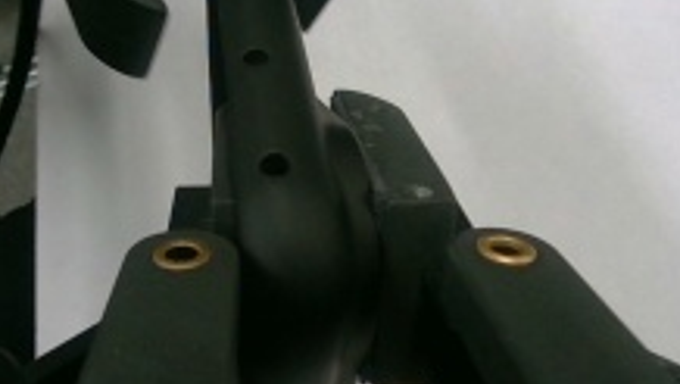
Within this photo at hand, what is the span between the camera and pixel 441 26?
11.73 inches

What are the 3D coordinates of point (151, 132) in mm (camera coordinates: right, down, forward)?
(-83, -26, 289)

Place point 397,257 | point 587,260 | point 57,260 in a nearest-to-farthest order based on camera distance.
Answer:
point 397,257 < point 587,260 < point 57,260

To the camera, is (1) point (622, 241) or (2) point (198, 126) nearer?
(1) point (622, 241)

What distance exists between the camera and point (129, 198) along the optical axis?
271 mm

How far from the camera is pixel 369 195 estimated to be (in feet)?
0.274

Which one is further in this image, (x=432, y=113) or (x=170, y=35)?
(x=170, y=35)

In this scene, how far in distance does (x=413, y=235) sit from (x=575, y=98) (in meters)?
0.208

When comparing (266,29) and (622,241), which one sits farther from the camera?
(622,241)

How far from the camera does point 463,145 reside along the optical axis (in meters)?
0.263

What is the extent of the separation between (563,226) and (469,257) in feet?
0.580

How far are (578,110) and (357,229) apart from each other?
20.6 centimetres

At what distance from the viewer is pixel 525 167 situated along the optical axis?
25.4cm

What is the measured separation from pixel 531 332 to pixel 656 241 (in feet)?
0.619

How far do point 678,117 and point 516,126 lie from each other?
5.5 centimetres

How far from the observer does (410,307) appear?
0.081 m

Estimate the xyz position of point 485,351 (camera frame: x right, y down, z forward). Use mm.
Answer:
(13, 15, 66)

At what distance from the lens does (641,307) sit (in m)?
0.221

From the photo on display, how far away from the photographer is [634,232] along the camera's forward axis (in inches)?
9.25

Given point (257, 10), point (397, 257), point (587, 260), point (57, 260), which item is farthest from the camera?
point (57, 260)

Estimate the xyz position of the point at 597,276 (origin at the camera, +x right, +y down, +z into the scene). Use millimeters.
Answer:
(81, 26, 228)

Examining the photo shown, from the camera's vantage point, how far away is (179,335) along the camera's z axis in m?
0.060
